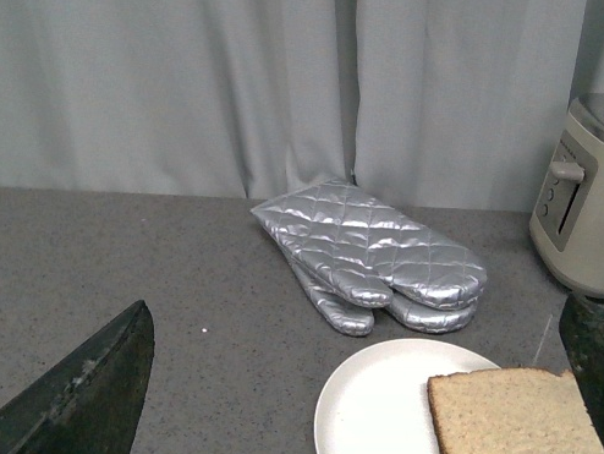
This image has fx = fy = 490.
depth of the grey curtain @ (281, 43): 0.58 meters
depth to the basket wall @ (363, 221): No basket wall in this image
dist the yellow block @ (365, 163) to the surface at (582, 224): Not in the image
